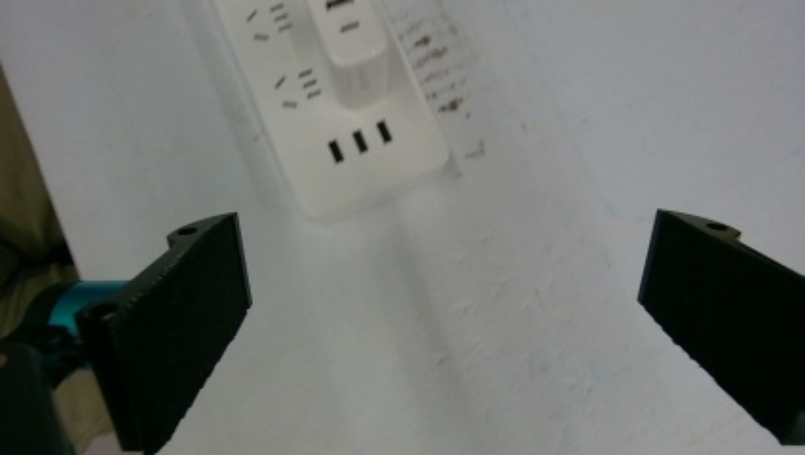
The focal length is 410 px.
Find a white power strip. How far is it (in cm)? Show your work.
Pixel: (359, 143)
Opposite edges: (260, 115), (403, 54)
Span in the image = √((403 - 260)² + (115 - 54)²) = 155 px
Physical span ≈ 8.5 cm
Distance = focal length · physical span / span in the image = 410 · 8.5 / 155 = 22.5 cm
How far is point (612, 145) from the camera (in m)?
0.258
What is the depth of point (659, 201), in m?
0.255
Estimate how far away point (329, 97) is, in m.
0.222
